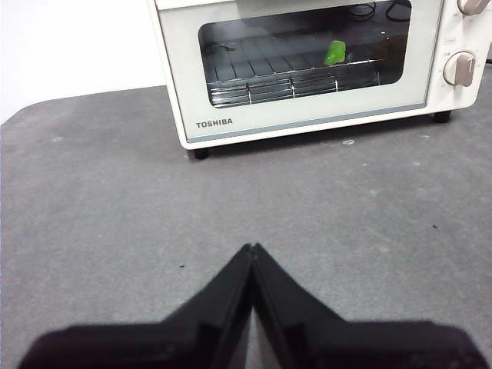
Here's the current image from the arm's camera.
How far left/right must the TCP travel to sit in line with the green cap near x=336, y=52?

From here, 9.0 cm right.

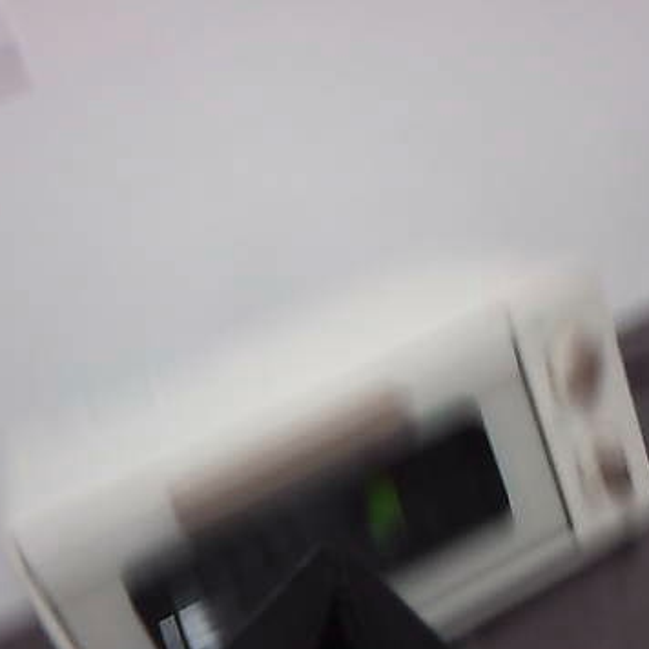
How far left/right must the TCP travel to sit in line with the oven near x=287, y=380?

From here, 2.9 cm left.

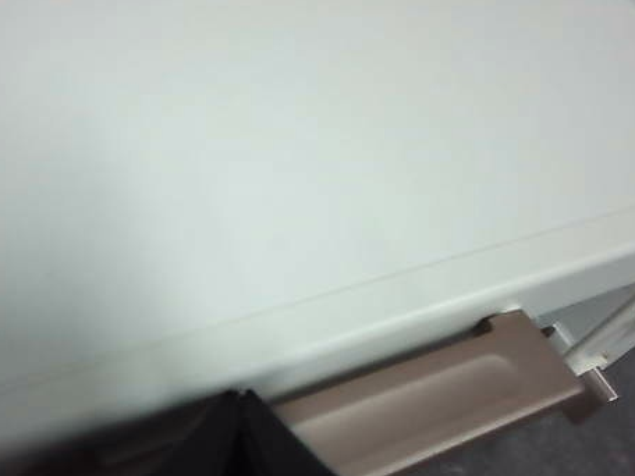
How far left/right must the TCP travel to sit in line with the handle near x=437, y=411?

From here, 4.5 cm right.

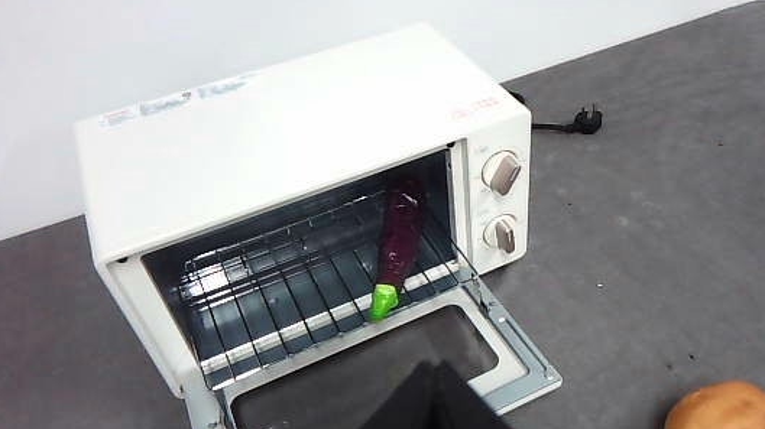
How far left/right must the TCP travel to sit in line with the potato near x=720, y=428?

From here, 21.4 cm right.

